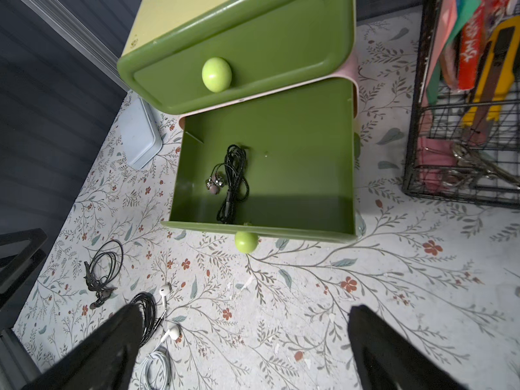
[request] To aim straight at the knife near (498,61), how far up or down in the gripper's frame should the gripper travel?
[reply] 10 cm up
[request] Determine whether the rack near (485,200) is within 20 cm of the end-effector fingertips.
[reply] no
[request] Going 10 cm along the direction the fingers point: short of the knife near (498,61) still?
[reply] yes
